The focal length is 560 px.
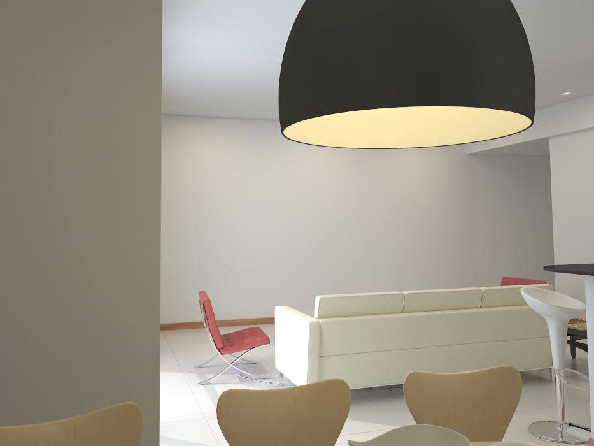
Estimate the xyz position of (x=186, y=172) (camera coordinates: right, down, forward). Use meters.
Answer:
(-1.66, -0.77, 8.48)

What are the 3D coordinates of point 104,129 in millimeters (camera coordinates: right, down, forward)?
(-890, -435, 2590)

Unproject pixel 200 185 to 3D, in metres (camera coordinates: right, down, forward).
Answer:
(-1.47, -0.58, 8.54)

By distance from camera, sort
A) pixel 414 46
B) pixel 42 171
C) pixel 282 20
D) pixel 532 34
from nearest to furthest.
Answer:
1. pixel 414 46
2. pixel 42 171
3. pixel 282 20
4. pixel 532 34

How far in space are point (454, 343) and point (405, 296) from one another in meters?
0.63

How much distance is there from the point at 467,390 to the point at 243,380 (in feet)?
11.7

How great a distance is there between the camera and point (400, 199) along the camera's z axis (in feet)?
31.5

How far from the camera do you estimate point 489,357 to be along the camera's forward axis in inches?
202

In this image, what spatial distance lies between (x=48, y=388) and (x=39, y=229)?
0.70 metres

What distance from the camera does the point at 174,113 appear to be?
8.29 m

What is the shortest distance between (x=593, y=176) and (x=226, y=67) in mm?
5048

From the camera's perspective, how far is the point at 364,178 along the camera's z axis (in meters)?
9.39

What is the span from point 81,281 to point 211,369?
3718 mm

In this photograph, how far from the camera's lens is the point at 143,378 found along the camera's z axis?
2638mm

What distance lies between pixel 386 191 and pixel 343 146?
8038 millimetres

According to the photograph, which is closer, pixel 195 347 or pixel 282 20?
pixel 282 20

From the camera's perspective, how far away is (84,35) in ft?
8.42

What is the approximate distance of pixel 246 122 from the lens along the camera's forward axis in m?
8.77

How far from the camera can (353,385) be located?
4.75 metres

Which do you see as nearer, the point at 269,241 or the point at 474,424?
the point at 474,424

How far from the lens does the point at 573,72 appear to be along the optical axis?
20.6 ft

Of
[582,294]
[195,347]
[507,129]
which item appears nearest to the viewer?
[507,129]

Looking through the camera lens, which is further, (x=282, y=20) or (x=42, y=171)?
(x=282, y=20)
